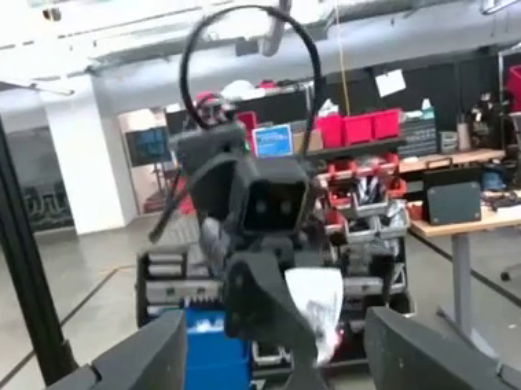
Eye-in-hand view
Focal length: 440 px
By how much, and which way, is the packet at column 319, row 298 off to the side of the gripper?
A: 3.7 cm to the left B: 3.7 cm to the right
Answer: B
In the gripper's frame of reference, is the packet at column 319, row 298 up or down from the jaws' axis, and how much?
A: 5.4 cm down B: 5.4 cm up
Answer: A
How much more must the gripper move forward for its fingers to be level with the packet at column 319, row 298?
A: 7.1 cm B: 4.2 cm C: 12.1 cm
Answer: C
